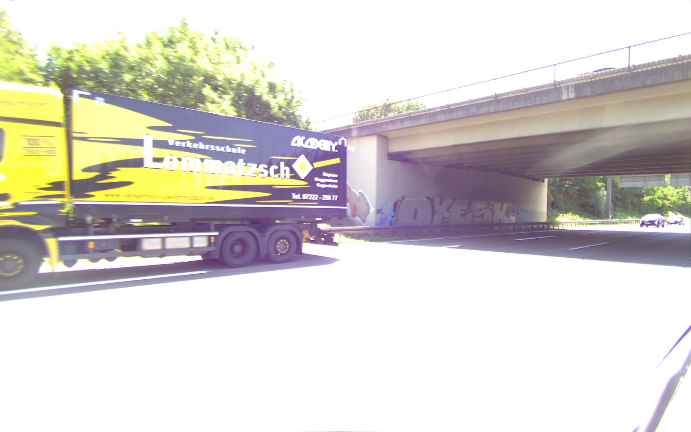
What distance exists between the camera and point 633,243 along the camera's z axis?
1714 cm

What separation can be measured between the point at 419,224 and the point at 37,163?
60.1 feet

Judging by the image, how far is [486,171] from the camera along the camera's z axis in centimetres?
3090

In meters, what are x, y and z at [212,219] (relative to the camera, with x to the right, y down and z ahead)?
(-3.44, 0.18, 9.55)

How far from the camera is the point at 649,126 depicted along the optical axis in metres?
15.9

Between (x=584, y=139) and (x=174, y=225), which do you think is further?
(x=584, y=139)

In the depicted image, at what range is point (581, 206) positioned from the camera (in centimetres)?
5407

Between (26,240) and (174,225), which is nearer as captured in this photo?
(26,240)

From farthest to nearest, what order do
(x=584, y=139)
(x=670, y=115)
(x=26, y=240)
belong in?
(x=584, y=139) > (x=670, y=115) > (x=26, y=240)

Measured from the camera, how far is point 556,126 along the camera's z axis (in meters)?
16.1

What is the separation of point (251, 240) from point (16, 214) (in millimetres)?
5051

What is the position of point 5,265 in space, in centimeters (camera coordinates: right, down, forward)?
(-645, 99, 688)

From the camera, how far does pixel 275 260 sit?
436 inches

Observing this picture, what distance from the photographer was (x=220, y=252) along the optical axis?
382 inches

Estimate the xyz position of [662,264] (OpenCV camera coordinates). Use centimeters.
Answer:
(914, 144, 1016)

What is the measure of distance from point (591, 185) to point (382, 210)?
4558cm

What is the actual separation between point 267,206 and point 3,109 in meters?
5.75

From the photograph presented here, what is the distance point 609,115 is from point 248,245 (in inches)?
599

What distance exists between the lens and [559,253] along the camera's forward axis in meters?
12.7

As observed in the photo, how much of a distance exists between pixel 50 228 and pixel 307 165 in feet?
21.1

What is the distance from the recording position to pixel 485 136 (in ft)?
60.5

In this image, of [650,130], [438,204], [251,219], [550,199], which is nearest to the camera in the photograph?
[251,219]

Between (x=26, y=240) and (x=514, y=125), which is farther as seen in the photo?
(x=514, y=125)
